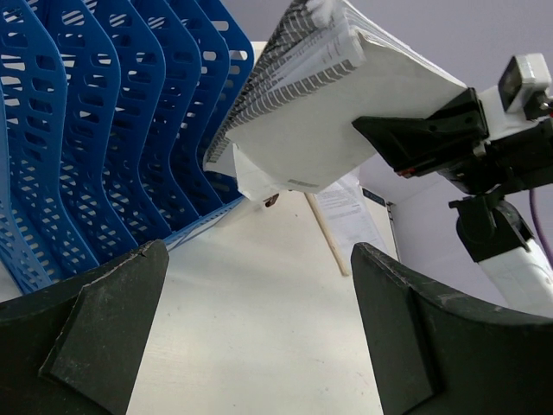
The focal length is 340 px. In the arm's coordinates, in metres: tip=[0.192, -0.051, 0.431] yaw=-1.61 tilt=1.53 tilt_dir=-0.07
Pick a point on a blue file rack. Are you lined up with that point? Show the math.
Blue file rack: pixel (127, 86)
Going straight down, the gripper lands at: (65, 381)
Gap right in the picture ≈ -0.070 m (measured in the arm's xy plane; from this camera angle, the point appears right of the landing spot)
Gap up in the picture ≈ 0.271 m
Picture right, in the arm's axes = (cos(yaw), sin(yaw)) = (cos(-1.61), sin(-1.61)) = (-0.039, -0.999)
Picture up, in the arm's axes = (-sin(yaw), cos(yaw)) = (0.999, -0.039)
Move = gap right · picture right + gap up · picture up = -0.070 · (-0.039, -0.999) + 0.271 · (0.999, -0.039) = (0.273, 0.059) m
Goal = tip + move = (0.192, -0.051) + (0.273, 0.059) = (0.465, 0.008) m
Length of the move = √(0.273² + 0.059²) = 0.279 m
Lined up (within 0.02 m)? 0.279 ≥ 0.02, so no
